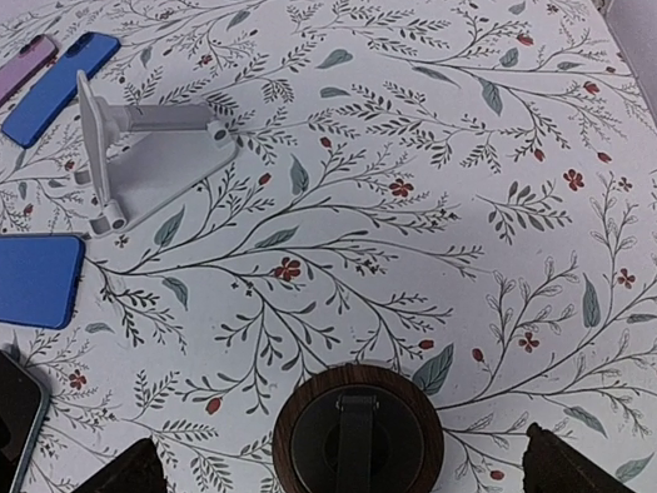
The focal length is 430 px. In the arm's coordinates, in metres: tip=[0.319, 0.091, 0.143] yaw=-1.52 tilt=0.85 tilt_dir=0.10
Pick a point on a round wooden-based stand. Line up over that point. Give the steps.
Round wooden-based stand: at (357, 433)
Spot straight below the gripper: (357, 443)
Gap right in the picture ~ 0.000 m
Gap up in the picture ~ 0.005 m
Picture right, in the arm's axes = (cos(yaw), sin(yaw)) = (cos(-1.52), sin(-1.52)) = (0.051, -0.999)
Picture up, in the arm's axes = (-sin(yaw), cos(yaw)) = (0.999, 0.051)
Move = gap right * picture right + gap up * picture up = 0.000 * (0.051, -0.999) + 0.005 * (0.999, 0.051) = (0.005, 0.000) m
New position = tip + move = (0.319, 0.091) + (0.005, 0.000) = (0.324, 0.091) m
Distance to move = sqrt(0.005**2 + 0.000**2) = 0.005 m
Lined up before the move (within 0.02 m)? 0.005 < 0.02, so yes
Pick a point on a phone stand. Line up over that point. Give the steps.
Phone stand: at (165, 164)
Spot straight below the gripper: (357, 443)
Gap right in the picture ~ -0.135 m
Gap up in the picture ~ 0.187 m
Picture right, in the arm's axes = (cos(yaw), sin(yaw)) = (cos(-1.52), sin(-1.52)) = (0.051, -0.999)
Picture up, in the arm's axes = (-sin(yaw), cos(yaw)) = (0.999, 0.051)
Move = gap right * picture right + gap up * picture up = -0.135 * (0.051, -0.999) + 0.187 * (0.999, 0.051) = (0.180, 0.144) m
New position = tip + move = (0.319, 0.091) + (0.180, 0.144) = (0.499, 0.235) m
Distance to move = sqrt(0.180**2 + 0.144**2) = 0.231 m
Lined up before the move (within 0.02 m)? 0.231 >= 0.02, so no
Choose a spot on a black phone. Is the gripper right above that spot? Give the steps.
Black phone: at (9, 404)
Spot straight below the gripper: (357, 443)
Gap right in the picture ~ -0.242 m
Gap up in the picture ~ 0.003 m
Picture right, in the arm's axes = (cos(yaw), sin(yaw)) = (cos(-1.52), sin(-1.52)) = (0.051, -0.999)
Picture up, in the arm's axes = (-sin(yaw), cos(yaw)) = (0.999, 0.051)
Move = gap right * picture right + gap up * picture up = -0.242 * (0.051, -0.999) + 0.003 * (0.999, 0.051) = (-0.009, 0.242) m
New position = tip + move = (0.319, 0.091) + (-0.009, 0.242) = (0.310, 0.333) m
Distance to move = sqrt((-0.009)**2 + 0.242**2) = 0.242 m
Lined up (within 0.02 m)? 0.242 >= 0.02, so no
